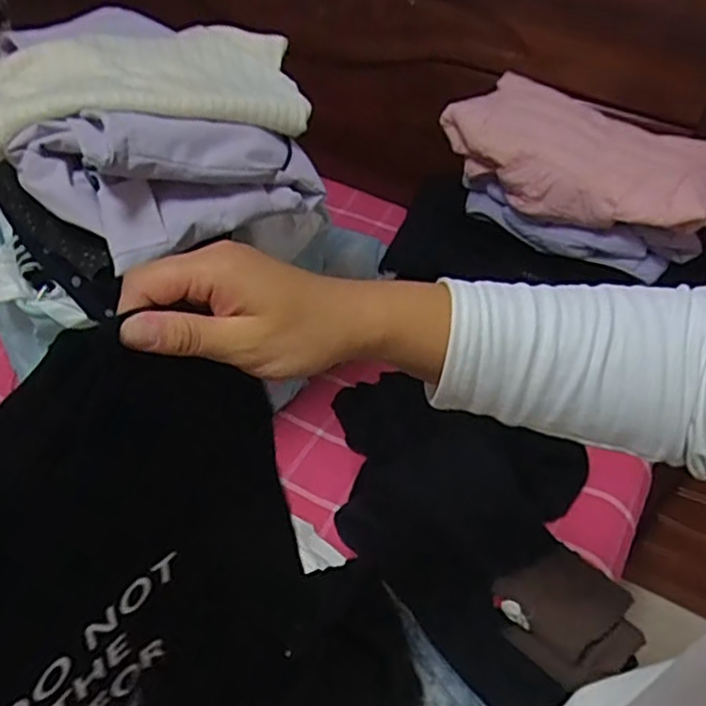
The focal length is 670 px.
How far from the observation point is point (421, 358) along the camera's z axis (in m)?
0.344

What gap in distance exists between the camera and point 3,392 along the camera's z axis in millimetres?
1052

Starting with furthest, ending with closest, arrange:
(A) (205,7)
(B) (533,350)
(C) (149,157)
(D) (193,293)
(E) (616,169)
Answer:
(A) (205,7)
(E) (616,169)
(C) (149,157)
(B) (533,350)
(D) (193,293)

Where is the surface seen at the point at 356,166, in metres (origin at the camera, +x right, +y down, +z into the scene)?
(0.008, -0.411, 1.461)

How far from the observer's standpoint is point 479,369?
0.345 meters

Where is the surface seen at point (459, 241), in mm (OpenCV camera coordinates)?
(187, -195, 1173)

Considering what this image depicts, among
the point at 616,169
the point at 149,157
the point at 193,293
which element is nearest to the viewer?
the point at 193,293

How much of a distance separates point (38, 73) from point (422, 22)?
76.9 centimetres

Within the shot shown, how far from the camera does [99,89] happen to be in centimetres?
59.1

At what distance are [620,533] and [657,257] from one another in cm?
42.5

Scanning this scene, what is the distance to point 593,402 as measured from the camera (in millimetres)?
349

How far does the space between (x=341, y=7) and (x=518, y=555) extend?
102.0 cm

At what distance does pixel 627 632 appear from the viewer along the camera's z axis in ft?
2.121

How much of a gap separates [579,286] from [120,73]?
18.74 inches

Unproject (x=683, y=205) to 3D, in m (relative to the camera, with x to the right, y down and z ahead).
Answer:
(0.474, -0.212, 0.966)

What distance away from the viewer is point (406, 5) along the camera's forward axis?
3.864ft

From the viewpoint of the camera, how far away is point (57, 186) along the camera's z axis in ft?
1.909

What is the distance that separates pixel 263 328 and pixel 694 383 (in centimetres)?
21.8

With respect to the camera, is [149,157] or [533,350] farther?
[149,157]

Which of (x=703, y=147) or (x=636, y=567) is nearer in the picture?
(x=703, y=147)

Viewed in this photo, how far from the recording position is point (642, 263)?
1.057 metres

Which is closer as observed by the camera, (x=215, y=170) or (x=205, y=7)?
(x=215, y=170)

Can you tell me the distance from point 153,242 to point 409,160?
846mm
